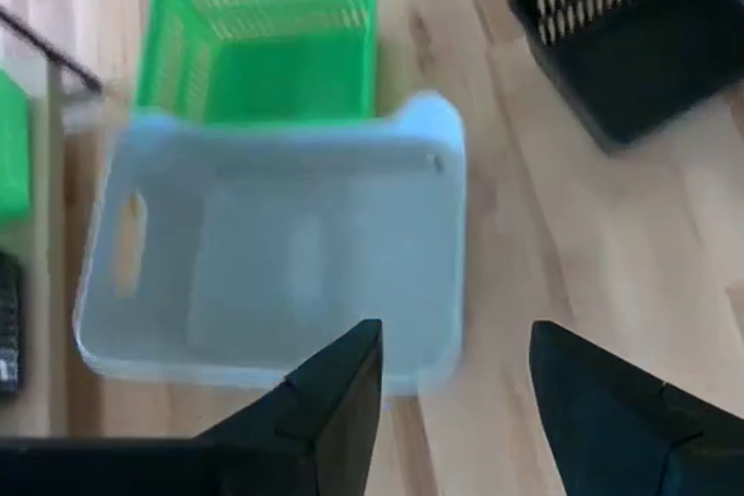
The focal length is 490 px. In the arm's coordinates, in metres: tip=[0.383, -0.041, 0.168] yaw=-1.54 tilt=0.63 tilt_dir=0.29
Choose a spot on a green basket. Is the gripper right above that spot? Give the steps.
Green basket: pixel (262, 51)
Going straight down, the gripper lands at: (498, 371)
Error right in the picture ~ -0.159 m
Error up in the picture ~ 0.227 m
Picture right, in the arm's axes = (cos(yaw), sin(yaw)) = (cos(-1.54), sin(-1.54)) = (0.031, -1.000)
Picture up, in the arm's axes = (-sin(yaw), cos(yaw)) = (1.000, 0.031)
Move = error right * picture right + error up * picture up = -0.159 * (0.031, -1.000) + 0.227 * (1.000, 0.031) = (0.222, 0.166) m
Target = tip + move = (0.383, -0.041) + (0.222, 0.166) = (0.605, 0.125) m
Length of the move = sqrt(0.222**2 + 0.166**2) = 0.277 m
Lined up (within 0.02 m)? 0.277 >= 0.02, so no
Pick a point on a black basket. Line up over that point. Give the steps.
Black basket: pixel (639, 45)
Going straight down, the gripper lands at: (498, 371)
Error right in the picture ~ 0.097 m
Error up in the picture ~ 0.198 m
Picture right, in the arm's axes = (cos(yaw), sin(yaw)) = (cos(-1.54), sin(-1.54)) = (0.031, -1.000)
Picture up, in the arm's axes = (-sin(yaw), cos(yaw)) = (1.000, 0.031)
Move = error right * picture right + error up * picture up = 0.097 * (0.031, -1.000) + 0.198 * (1.000, 0.031) = (0.201, -0.091) m
Target = tip + move = (0.383, -0.041) + (0.201, -0.091) = (0.584, -0.132) m
Length of the move = sqrt(0.201**2 + (-0.091)**2) = 0.221 m
Already lined up (within 0.02 m)? 0.221 >= 0.02, so no
